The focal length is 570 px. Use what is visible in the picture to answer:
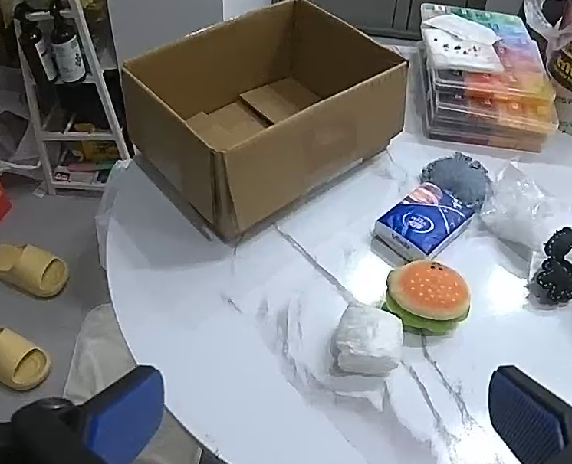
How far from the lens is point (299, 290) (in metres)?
0.43

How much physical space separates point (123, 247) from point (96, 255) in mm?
948

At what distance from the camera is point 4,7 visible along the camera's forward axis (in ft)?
3.50

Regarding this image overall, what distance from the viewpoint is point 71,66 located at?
114.0 cm

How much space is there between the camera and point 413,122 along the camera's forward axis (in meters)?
0.58

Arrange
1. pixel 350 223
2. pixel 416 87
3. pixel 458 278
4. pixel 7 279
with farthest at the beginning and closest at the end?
pixel 7 279, pixel 416 87, pixel 350 223, pixel 458 278

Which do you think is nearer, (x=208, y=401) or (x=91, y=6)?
(x=208, y=401)

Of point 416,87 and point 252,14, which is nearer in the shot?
point 252,14

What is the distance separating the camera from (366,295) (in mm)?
431

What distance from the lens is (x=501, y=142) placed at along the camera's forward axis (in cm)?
54.9

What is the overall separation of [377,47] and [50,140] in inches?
42.56

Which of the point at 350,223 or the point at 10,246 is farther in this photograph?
the point at 10,246

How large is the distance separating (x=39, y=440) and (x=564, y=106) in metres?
0.61

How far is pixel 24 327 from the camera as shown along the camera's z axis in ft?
3.96

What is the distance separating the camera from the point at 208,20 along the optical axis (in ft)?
3.65

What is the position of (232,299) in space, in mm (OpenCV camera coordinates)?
(-40, 51, 427)

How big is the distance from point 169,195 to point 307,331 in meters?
0.18

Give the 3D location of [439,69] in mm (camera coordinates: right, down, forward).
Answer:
(151, -163, 539)

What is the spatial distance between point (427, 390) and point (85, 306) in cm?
103.9

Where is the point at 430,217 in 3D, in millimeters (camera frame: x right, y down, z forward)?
(117, -12, 454)

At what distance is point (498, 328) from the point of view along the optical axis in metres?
0.41

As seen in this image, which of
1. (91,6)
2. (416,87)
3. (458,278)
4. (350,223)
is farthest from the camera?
(91,6)

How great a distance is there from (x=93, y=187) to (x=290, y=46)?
3.312 ft
